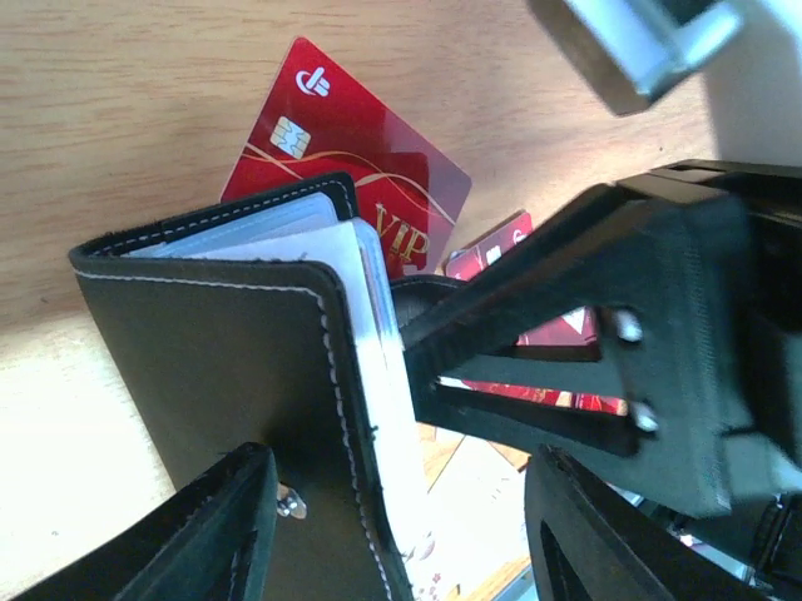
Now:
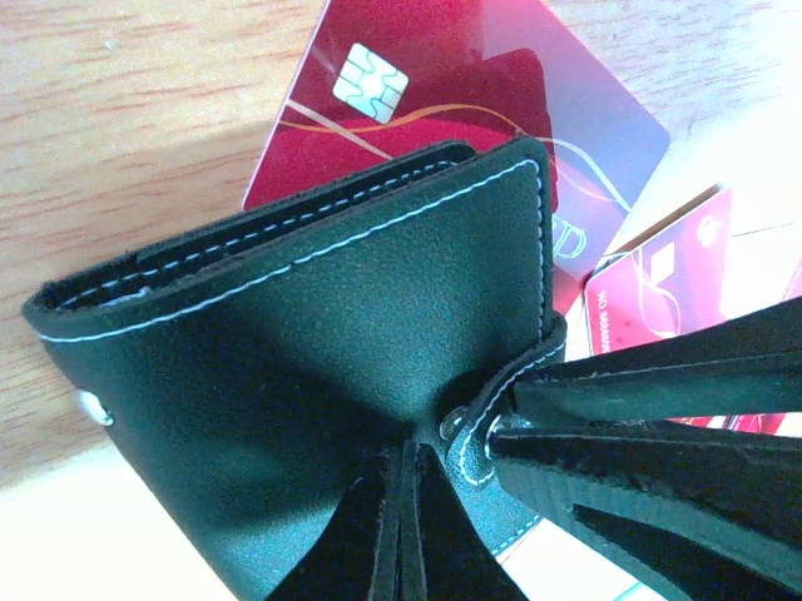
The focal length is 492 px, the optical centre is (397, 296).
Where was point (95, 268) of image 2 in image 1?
[138, 227]
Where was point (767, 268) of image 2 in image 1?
hidden
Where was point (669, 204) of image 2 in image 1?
[488, 221]
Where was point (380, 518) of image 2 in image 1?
on the gripper
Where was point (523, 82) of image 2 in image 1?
[377, 140]
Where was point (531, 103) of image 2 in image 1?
[384, 152]
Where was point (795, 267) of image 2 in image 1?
hidden
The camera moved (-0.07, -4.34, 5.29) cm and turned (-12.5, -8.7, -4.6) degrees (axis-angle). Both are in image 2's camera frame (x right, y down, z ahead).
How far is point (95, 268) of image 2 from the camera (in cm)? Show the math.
Match in image 1: (138, 227)
Lens distortion: small
Corrected for the turn = (138, 227) rotated by (12.5, 8.7, 4.6) degrees = (226, 103)
Shift in y = 103 - 268 = -165 px
Pixels from centre = 103 - 296 = -193 px
Depth = (focal length * move down - pixels from centre * move ahead) / shift = (492 * (-4.34) - (-193) * 5.29) / (-165) = (-2135.28 - (-1020.97)) / (-165) = -1114.31 / (-165) = 6.8 cm
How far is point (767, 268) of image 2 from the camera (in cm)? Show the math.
Match in image 1: hidden, so can't triangulate
Estimated depth: about 16.5 cm
